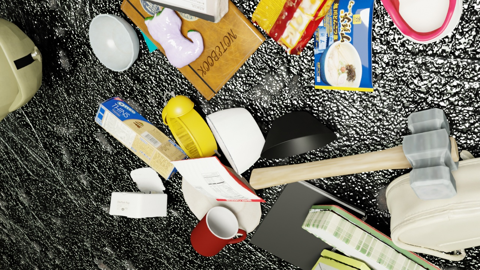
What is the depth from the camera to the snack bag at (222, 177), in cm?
63.6
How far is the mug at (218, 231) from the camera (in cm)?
72.0
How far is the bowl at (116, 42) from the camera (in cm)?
65.4
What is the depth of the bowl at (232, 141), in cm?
59.3
